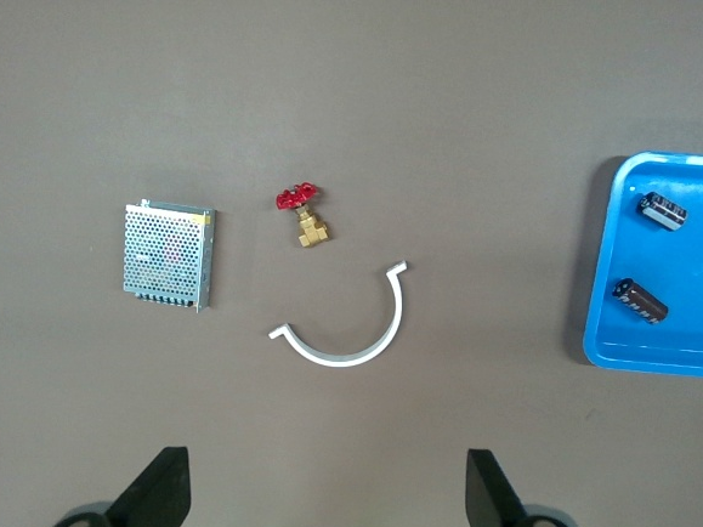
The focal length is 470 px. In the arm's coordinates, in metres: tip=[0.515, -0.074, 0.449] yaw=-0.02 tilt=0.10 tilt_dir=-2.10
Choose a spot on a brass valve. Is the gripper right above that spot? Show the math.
Brass valve: pixel (309, 224)
Spot straight below the gripper: (366, 283)
Gap right in the picture ~ -0.068 m
Gap up in the picture ~ 0.079 m
Picture right, in the arm's axes = (cos(yaw), sin(yaw)) = (cos(-0.02), sin(-0.02)) = (1.000, -0.020)
Picture up, in the arm's axes = (-sin(yaw), cos(yaw)) = (0.020, 1.000)
Move = gap right * picture right + gap up * picture up = -0.068 * (1.000, -0.020) + 0.079 * (0.020, 1.000) = (-0.066, 0.080) m
New position = tip + move = (0.515, -0.074) + (-0.066, 0.080) = (0.449, 0.006) m
Length of the move = sqrt((-0.066)**2 + 0.080**2) = 0.104 m
Lined up (within 0.02 m)? 0.104 >= 0.02, so no
